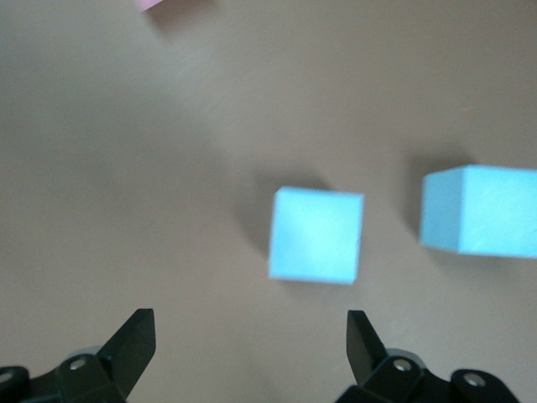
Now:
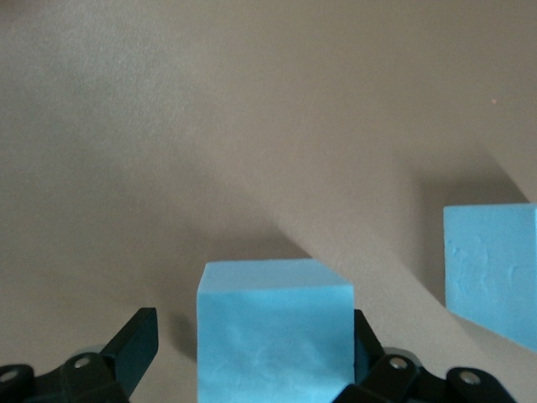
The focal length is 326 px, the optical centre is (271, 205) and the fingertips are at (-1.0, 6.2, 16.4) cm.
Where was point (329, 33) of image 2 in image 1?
[357, 57]
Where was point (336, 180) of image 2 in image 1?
[354, 149]
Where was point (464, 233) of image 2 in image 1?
[433, 190]
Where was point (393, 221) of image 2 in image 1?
[389, 180]
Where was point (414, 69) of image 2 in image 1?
[414, 84]
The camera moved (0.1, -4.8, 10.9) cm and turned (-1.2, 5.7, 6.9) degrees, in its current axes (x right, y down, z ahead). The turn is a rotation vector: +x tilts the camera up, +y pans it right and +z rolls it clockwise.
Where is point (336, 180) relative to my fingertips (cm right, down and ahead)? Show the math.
In image 1: (354, 149)
Lens distortion: small
With the camera's turn undone = (354, 149) rotated by (1.2, -5.7, -6.9) degrees = (313, 136)
Disparity in y = 136 − 180 = -44 px
Pixels from centre = 136 − 205 = -69 px
Depth = (focal length × move down − pixels from centre × move ahead) / disparity = (326 × (-4.8) − (-69) × 10.9) / (-44) = (-1564.8 − (-752.1)) / (-44) = -812.7 / (-44) = 18.5 cm
Right of the camera = (x − centre x) × depth / focal length = (336 − 271) × 18.5 / 326 = 3.7 cm
Down from the camera = (y − centre y) × depth / focal length = (180 − 205) × 18.5 / 326 = -1.4 cm
From the fingertips = (right, down, depth) − fingertips = (3.7, -1.4, 18.5) − (-1.0, 6.2, 16.4) = (4.7, -7.6, 2.1) cm
Between the fingers? no
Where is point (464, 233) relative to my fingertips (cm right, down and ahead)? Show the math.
In image 1: (433, 190)
Lens distortion: small
With the camera's turn undone = (433, 190) rotated by (1.2, -5.7, -6.9) degrees = (391, 167)
Disparity in x = 391 − 464 = -73 px
Pixels from centre = 391 − 271 = 120 px
Depth = (focal length × move right − pixels from centre × move ahead) / disparity = (326 × 0.1 − 120 × 10.9) / (-73) = (32.6 − 1308) / (-73) = -1275.4 / (-73) = 17.5 cm
Right of the camera ≈ 10.5 cm
Down from the camera ≈ 1.6 cm
From the fingertips = (right, down, depth) − fingertips = (10.5, 1.6, 17.5) − (-1.0, 6.2, 16.4) = (11.5, -4.6, 1.1) cm
Between the fingers? no
